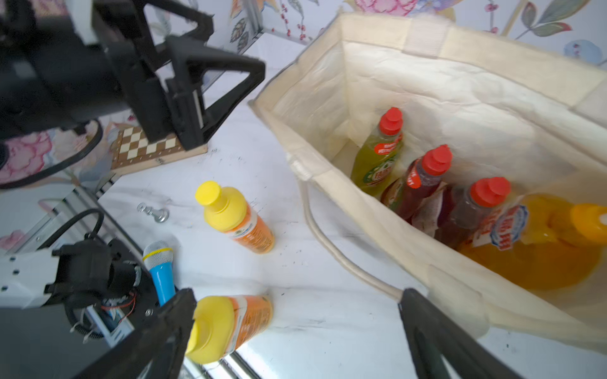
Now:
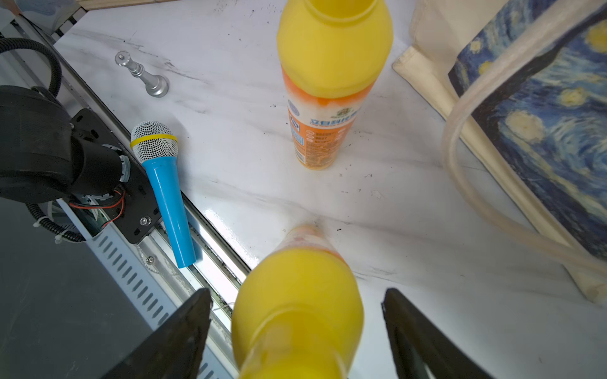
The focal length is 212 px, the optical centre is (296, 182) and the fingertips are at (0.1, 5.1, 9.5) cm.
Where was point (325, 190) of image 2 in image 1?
[271, 266]
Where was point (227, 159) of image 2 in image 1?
[206, 256]
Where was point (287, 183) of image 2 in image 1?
[246, 266]
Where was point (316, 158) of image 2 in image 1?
[254, 248]
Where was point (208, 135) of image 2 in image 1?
[193, 242]
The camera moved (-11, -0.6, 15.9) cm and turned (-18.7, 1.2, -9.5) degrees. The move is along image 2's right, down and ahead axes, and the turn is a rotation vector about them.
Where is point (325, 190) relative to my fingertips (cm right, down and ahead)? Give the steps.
Match in image 1: (271, 266)
Lens distortion: small
Corrected for the turn = (271, 266) rotated by (18.7, -1.2, 9.5) degrees = (261, 188)
Shift in x = 261 - 325 = -64 px
Pixels from centre = 261 - 296 = -35 px
Depth = (focal length * move right - pixels from centre * move ahead) / shift = (212 * (-11) - (-35) * 15.9) / (-64) = (-2332 - (-556.5)) / (-64) = -1775.5 / (-64) = 27.7 cm
Right of the camera = (x - centre x) * depth / focal length = (325 - 296) * 27.7 / 212 = 3.8 cm
Down from the camera = (y - centre y) * depth / focal length = (190 - 182) * 27.7 / 212 = 1.0 cm
From the fingertips = (right, down, depth) - fingertips = (3.8, 1.0, 27.7) - (0.1, 5.1, 9.5) = (3.7, -4.1, 18.2) cm
Would the fingertips close on that exact spot? no
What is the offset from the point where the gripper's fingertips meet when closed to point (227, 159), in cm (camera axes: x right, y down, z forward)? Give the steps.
Match in image 1: (206, 256)
Lens distortion: small
Corrected for the turn = (206, 256) rotated by (18.7, -1.2, 9.5) degrees = (200, 169)
Shift in x = 200 - 227 = -27 px
Pixels from centre = 200 - 296 = -96 px
Depth = (focal length * move right - pixels from centre * move ahead) / shift = (212 * (-11) - (-96) * 15.9) / (-27) = (-2332 - (-1526.4)) / (-27) = -805.6 / (-27) = 29.8 cm
Right of the camera ~ -9.7 cm
Down from the camera ~ -3.0 cm
From the fingertips = (right, down, depth) - fingertips = (-9.7, -3.0, 29.8) - (0.1, 5.1, 9.5) = (-9.8, -8.1, 20.3) cm
Would the fingertips close on that exact spot? no
